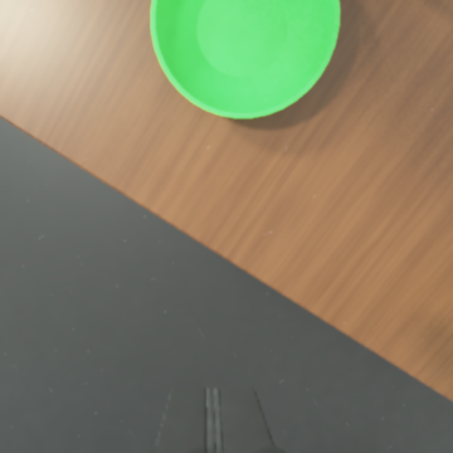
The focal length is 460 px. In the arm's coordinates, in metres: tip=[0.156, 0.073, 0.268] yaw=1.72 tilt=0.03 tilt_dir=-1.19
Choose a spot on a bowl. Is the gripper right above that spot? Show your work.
Bowl: at (244, 50)
Spot straight below the gripper: (216, 206)
Error right in the image ~ 0.023 m
Error up in the image ~ 0.119 m
Image right, in the arm's axes = (cos(yaw), sin(yaw)) = (cos(1.72), sin(1.72)) = (-0.149, 0.989)
Image up, in the arm's axes = (-sin(yaw), cos(yaw)) = (-0.989, -0.149)
Move = error right * image right + error up * image up = 0.023 * (-0.149, 0.989) + 0.119 * (-0.989, -0.149) = (-0.121, 0.005) m
Goal = tip + move = (0.156, 0.073) + (-0.121, 0.005) = (0.035, 0.078) m
Distance to move = sqrt((-0.121)**2 + 0.005**2) = 0.121 m
Lined up (within 0.02 m)? 0.121 >= 0.02, so no
